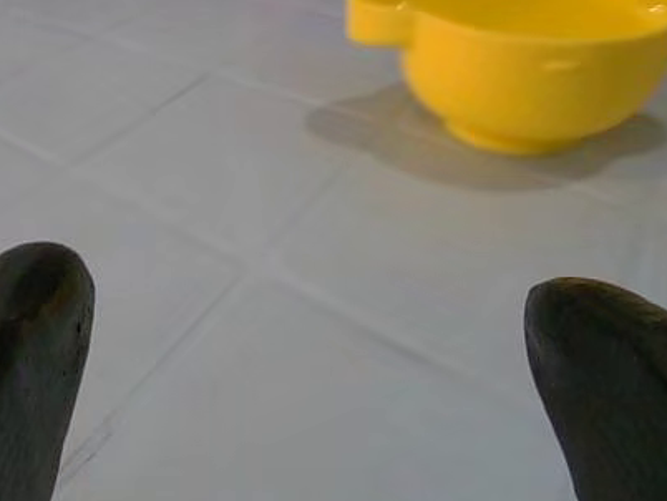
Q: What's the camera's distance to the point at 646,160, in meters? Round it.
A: Close to 0.28m.
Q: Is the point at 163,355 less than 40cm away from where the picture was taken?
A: yes
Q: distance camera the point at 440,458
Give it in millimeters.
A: I'd estimate 168mm.
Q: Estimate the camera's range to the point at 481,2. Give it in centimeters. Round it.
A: Roughly 31cm.
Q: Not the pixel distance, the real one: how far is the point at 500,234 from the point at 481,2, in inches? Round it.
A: Around 5in, point to point.
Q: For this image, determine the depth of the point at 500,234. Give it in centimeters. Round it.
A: Approximately 24cm.
